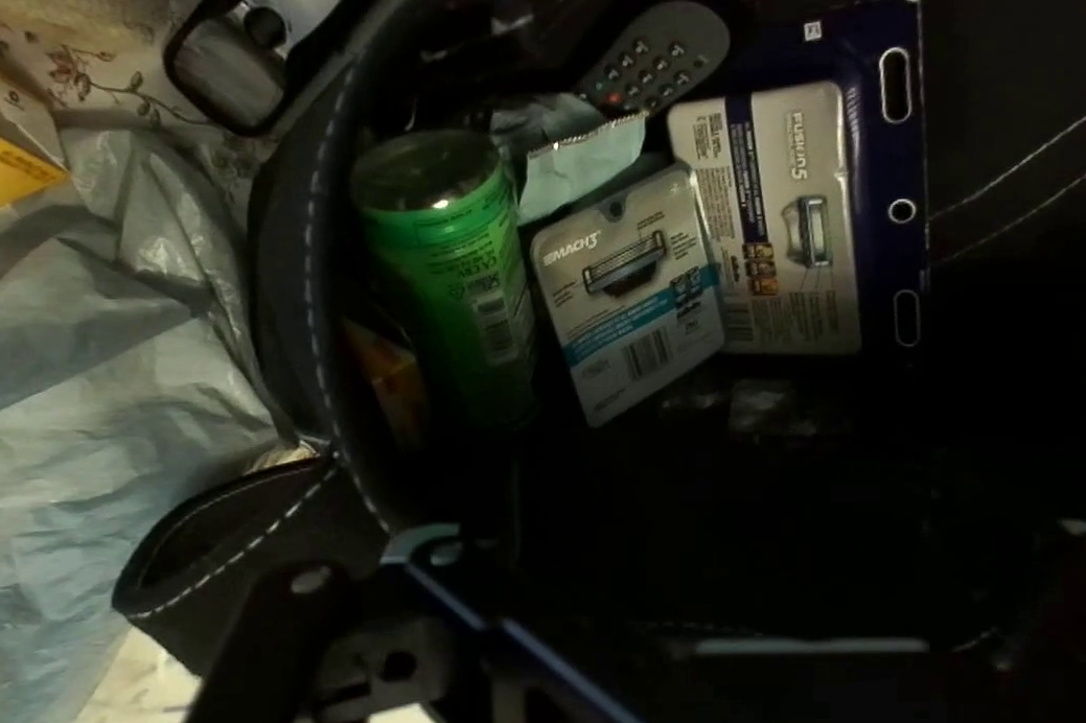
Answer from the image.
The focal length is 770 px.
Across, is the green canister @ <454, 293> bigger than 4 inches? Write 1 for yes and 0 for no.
0
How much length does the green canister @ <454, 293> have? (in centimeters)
15.4 centimeters.
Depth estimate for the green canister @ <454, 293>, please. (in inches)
13.3 inches.
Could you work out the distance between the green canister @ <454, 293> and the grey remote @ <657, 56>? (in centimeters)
14.5 centimeters.
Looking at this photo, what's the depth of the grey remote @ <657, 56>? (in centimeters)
35.5 centimeters.
